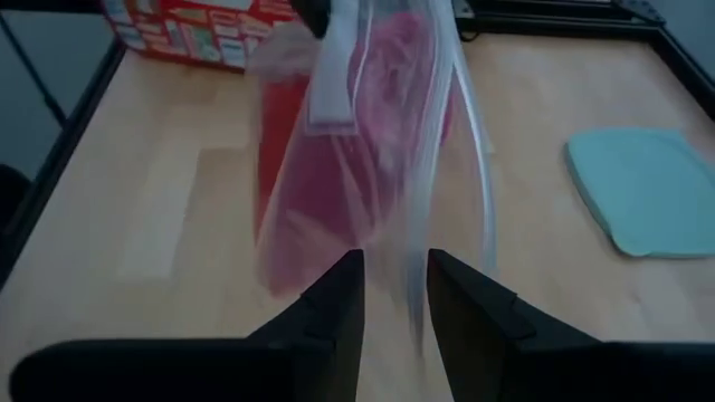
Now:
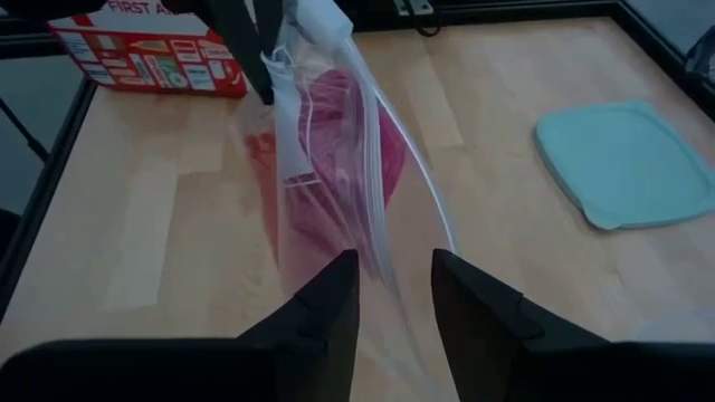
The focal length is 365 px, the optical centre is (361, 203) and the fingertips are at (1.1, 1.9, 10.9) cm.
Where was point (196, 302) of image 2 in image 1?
[208, 285]
